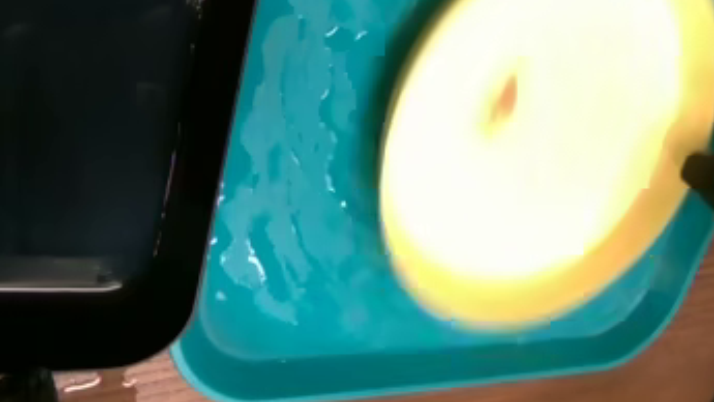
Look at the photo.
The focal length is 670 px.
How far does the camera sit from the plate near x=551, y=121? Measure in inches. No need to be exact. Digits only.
12
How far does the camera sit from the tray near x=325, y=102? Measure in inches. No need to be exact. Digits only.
10
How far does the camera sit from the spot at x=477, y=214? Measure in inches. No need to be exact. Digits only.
12
